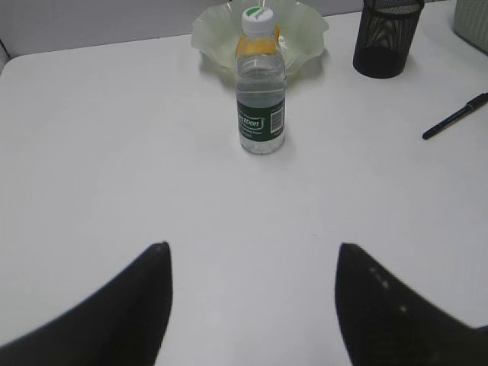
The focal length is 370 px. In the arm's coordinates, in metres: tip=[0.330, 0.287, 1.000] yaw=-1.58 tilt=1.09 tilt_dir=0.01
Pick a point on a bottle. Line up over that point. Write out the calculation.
Bottle: pixel (259, 91)
Spot straight below the gripper: below the picture
Offset right in the picture ≈ 0.007 m
Offset up in the picture ≈ 0.278 m
Picture right, in the arm's axes = (cos(yaw), sin(yaw)) = (cos(-1.58), sin(-1.58)) = (-0.009, -1.000)
Picture up, in the arm's axes = (-sin(yaw), cos(yaw)) = (1.000, -0.009)
Move = offset right × picture right + offset up × picture up = 0.007 × (-0.009, -1.000) + 0.278 × (1.000, -0.009) = (0.278, -0.010) m
Target = tip + move = (0.330, 0.287) + (0.278, -0.010) = (0.608, 0.277) m
Length of the move = √(0.278² + (-0.010)²) = 0.278 m
Lined up before moving (within 0.02 m)? 0.278 ≥ 0.02, so no
